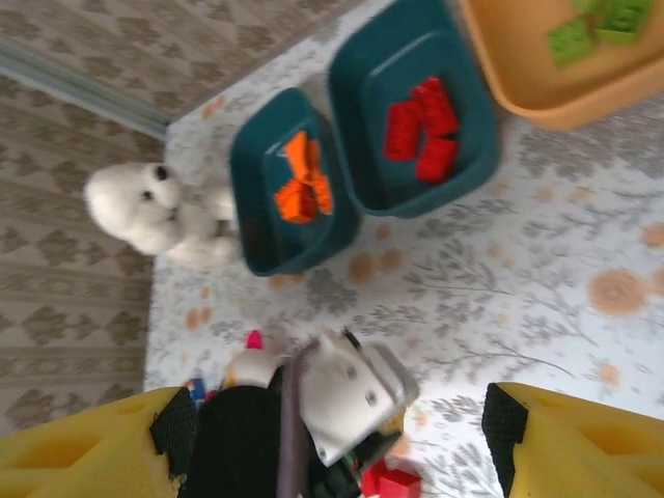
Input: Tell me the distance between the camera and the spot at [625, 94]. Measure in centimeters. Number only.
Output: 32.1
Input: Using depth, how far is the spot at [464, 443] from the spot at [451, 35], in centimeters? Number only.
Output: 44.0
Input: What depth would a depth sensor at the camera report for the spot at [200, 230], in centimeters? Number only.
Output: 61.5
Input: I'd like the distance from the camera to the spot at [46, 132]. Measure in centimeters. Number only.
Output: 76.1
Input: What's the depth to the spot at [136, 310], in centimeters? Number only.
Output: 84.2
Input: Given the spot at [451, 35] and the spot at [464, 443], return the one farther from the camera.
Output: spot at [451, 35]
